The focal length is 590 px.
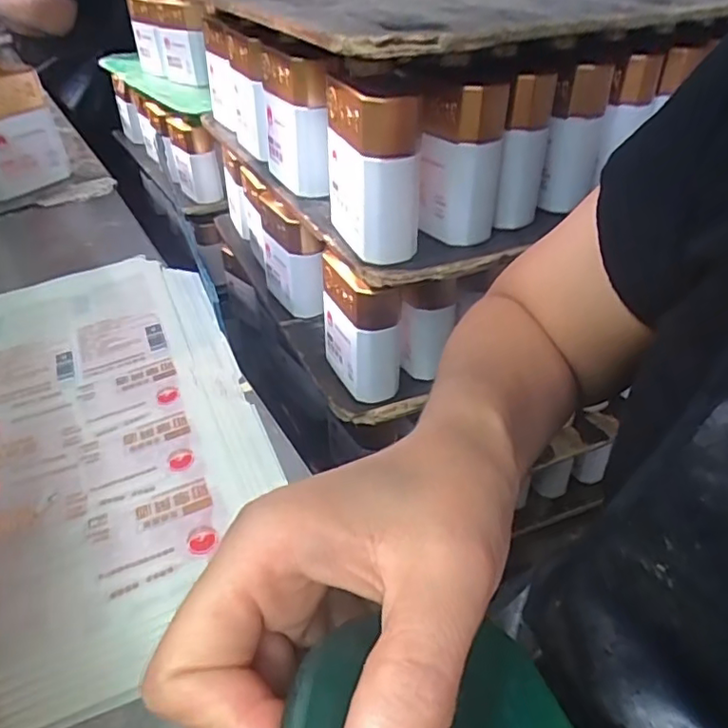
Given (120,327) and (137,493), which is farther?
(120,327)

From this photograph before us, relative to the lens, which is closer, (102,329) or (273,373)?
(102,329)

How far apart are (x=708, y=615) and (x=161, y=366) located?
0.40 metres

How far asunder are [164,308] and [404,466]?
423 millimetres

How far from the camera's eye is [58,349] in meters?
0.50

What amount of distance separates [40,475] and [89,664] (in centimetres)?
14.7

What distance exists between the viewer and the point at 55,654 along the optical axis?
0.30 metres

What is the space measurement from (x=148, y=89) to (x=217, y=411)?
3.930ft

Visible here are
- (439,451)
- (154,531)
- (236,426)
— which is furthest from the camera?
(236,426)

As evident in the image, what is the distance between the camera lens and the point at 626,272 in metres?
0.26

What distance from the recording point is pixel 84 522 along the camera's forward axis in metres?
0.36

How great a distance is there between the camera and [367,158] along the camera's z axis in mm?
451

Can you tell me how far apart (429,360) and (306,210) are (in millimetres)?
211

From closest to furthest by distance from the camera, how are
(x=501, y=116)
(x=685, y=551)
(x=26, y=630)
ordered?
(x=685, y=551)
(x=26, y=630)
(x=501, y=116)

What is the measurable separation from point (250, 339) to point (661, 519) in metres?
1.07

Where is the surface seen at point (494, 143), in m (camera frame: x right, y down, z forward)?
(0.106, -0.179, 0.483)

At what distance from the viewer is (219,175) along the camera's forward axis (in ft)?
3.88

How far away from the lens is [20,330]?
0.54 meters

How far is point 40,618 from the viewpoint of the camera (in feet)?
1.03

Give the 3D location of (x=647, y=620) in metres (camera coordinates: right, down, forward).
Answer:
(0.104, 0.094, 0.218)

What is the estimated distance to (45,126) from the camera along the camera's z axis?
31.05 inches

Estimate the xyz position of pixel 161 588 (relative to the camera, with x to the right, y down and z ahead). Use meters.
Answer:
(-0.110, 0.122, 0.323)

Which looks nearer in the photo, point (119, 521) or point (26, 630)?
point (26, 630)
